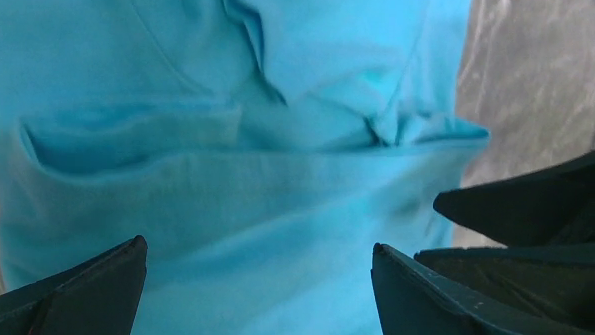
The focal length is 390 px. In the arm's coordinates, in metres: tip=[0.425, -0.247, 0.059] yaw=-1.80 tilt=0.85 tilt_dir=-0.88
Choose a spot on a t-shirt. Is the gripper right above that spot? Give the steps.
T-shirt: at (249, 115)
Where the gripper would land: (219, 228)
Offset right in the picture: about 0.016 m
Offset up in the picture: about 0.049 m
Picture right, in the arm's axes = (cos(yaw), sin(yaw)) = (cos(-1.80), sin(-1.80)) = (-0.227, -0.974)
Picture up, in the arm's axes = (-sin(yaw), cos(yaw)) = (0.974, -0.227)
Move = offset right * picture right + offset up * picture up = 0.016 * (-0.227, -0.974) + 0.049 * (0.974, -0.227) = (0.044, -0.027) m
Target = tip + move = (0.425, -0.247) + (0.044, -0.027) = (0.469, -0.274) m
Distance to move = sqrt(0.044^2 + (-0.027)^2) = 0.052 m
Lined up (within 0.02 m)? 0.052 >= 0.02, so no
